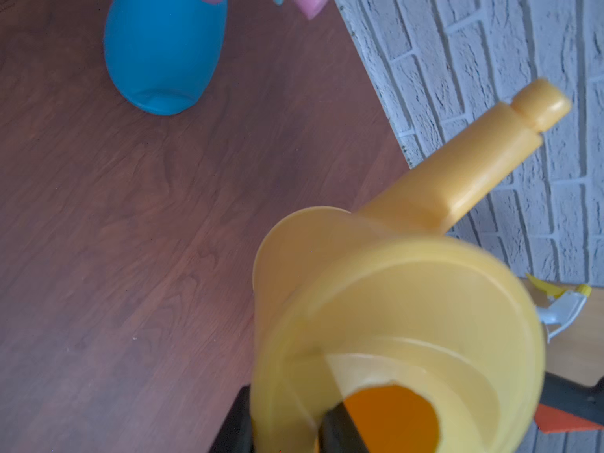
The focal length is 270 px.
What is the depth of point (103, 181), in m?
0.24
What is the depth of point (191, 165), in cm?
29.0
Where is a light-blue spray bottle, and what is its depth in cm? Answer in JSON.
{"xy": [164, 52], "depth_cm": 18.7}
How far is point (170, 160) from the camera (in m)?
0.28
